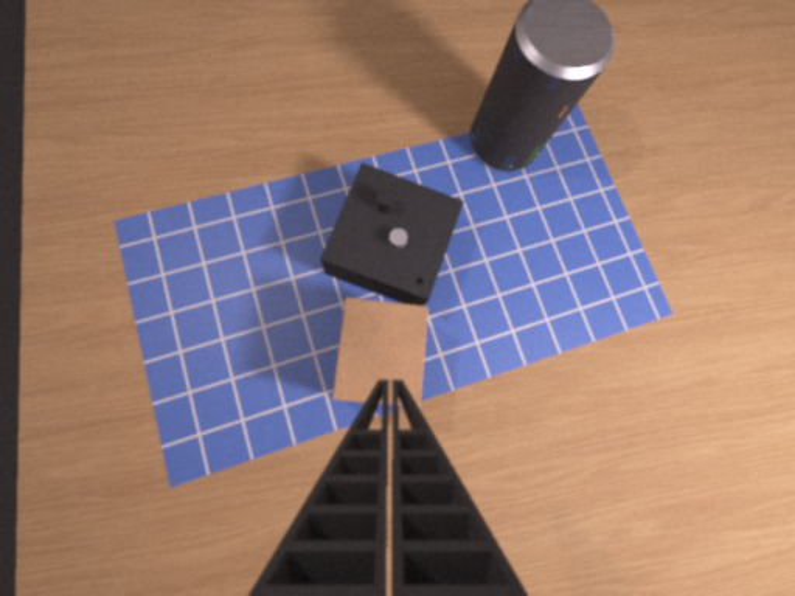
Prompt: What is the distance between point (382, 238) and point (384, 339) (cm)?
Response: ~8 centimeters

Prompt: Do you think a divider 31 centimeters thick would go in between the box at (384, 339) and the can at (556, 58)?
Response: No

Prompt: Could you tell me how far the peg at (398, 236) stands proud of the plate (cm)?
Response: ~1 centimeter

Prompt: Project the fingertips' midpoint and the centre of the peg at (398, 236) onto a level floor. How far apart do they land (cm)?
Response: ~11 centimeters

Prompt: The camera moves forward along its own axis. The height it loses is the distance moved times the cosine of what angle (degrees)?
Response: ~13°

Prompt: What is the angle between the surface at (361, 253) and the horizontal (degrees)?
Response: ~0°

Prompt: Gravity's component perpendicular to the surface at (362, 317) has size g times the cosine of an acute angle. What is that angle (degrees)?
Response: ~0°

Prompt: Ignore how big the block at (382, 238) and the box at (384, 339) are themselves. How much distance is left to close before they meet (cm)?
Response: ~1 centimeter

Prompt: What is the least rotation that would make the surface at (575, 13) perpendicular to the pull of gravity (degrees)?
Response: ~0°

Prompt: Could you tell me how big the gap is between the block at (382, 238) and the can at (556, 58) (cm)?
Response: ~6 centimeters

